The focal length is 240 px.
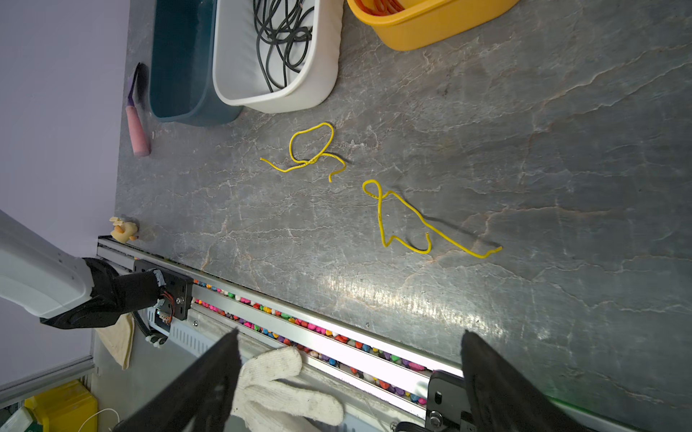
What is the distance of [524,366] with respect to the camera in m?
0.203

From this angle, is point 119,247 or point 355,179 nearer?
point 355,179

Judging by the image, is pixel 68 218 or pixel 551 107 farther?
pixel 68 218

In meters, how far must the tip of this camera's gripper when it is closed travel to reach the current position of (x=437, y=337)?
0.178

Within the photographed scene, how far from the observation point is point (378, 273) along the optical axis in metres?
0.266

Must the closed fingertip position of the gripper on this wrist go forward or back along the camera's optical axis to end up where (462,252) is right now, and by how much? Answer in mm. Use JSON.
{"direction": "forward", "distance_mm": 134}

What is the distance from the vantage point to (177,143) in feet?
1.534

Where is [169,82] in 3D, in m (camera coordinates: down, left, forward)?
(-0.198, 0.304, 0.407)

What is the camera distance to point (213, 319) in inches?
15.75

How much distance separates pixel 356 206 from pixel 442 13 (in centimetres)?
18.1

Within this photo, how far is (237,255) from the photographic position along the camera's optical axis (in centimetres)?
37.5

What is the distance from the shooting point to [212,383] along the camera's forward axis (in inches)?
3.08

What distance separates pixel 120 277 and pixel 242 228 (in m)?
0.229

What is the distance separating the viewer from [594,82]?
18.8cm

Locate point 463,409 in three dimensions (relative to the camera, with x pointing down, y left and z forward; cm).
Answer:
(6.4, -3.8, 8.2)

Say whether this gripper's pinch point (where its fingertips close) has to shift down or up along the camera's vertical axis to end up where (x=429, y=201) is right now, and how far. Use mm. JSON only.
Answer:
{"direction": "up", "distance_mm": 56}

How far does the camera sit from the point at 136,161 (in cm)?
54.7

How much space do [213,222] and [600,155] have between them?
47.9 centimetres

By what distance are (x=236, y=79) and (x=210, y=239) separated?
0.793ft

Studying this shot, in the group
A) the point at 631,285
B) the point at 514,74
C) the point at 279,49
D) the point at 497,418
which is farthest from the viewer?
the point at 279,49

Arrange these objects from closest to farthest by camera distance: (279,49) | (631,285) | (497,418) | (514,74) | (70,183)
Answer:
(497,418)
(631,285)
(514,74)
(279,49)
(70,183)

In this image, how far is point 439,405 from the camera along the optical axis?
220 millimetres

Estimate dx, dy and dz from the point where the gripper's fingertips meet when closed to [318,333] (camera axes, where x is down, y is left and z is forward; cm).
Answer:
(9.9, 3.8, 21.1)

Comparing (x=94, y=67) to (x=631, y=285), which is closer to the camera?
(x=631, y=285)

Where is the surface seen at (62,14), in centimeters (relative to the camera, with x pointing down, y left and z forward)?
(-39.8, 63.5, 53.4)

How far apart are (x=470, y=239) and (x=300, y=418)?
0.945ft

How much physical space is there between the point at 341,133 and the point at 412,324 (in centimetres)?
21.4
